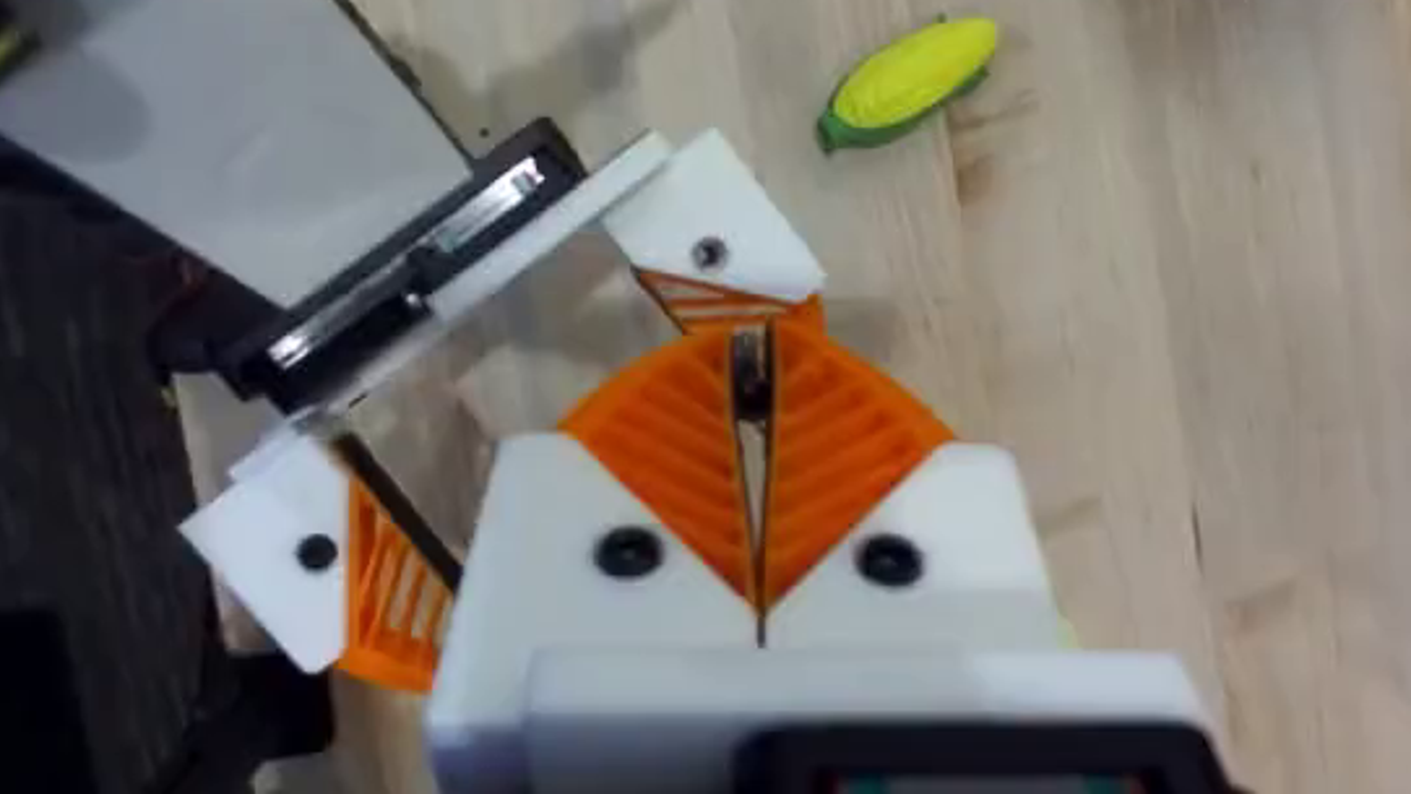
Determine whether the yellow vegetable is narrower than 1in.
no
Tell me the actual length of the yellow vegetable. Give it in inches. Round it.
Based on the photo, the length of the yellow vegetable is estimated at 4in.
Guess how far the yellow vegetable is from the lens. Give it in inches. Round it.
Seen from the camera, the yellow vegetable lies at a depth of 16in.
